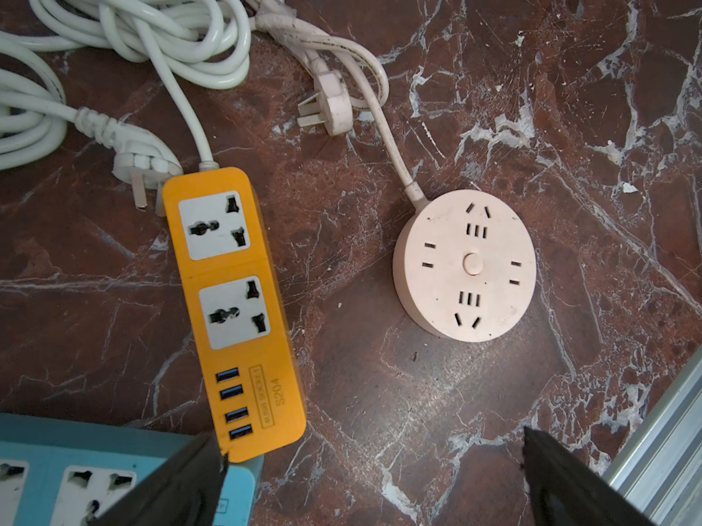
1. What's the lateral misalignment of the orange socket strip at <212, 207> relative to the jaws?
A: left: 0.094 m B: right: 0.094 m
A: left: 0.094 m
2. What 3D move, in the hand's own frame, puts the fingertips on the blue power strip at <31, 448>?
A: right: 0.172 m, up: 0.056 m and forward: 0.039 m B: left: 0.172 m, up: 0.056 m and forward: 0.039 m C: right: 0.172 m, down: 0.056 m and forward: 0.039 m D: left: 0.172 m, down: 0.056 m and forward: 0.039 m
D: left: 0.172 m, down: 0.056 m and forward: 0.039 m
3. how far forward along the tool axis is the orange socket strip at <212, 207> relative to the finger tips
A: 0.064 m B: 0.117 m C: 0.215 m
B: 0.117 m
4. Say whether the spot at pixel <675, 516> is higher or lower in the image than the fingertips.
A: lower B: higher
A: lower
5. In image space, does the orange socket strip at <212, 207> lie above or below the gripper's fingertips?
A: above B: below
A: above
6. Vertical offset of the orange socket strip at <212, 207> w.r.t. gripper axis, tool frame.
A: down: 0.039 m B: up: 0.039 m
B: up: 0.039 m
